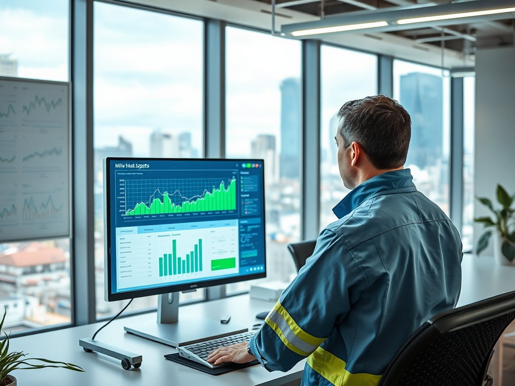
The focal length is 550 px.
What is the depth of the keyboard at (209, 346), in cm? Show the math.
Endpoints: (176, 349), (257, 332)
Physical size ≈ 26.2 cm
Size in the image = sqrt((257 - 176)^2 + (349 - 332)^2) = 83 px
Distance = focal length * physical size / size in the image = 550 * 26.2 / 83 = 173.6 cm
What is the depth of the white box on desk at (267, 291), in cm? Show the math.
Endpoints: (250, 286), (283, 290)
Physical size ≈ 15.3 cm
Size in the image = sqrt((283 - 250)^2 + (290 - 286)^2) = 33 px
Distance = focal length * physical size / size in the image = 550 * 15.3 / 33 = 255.0 cm
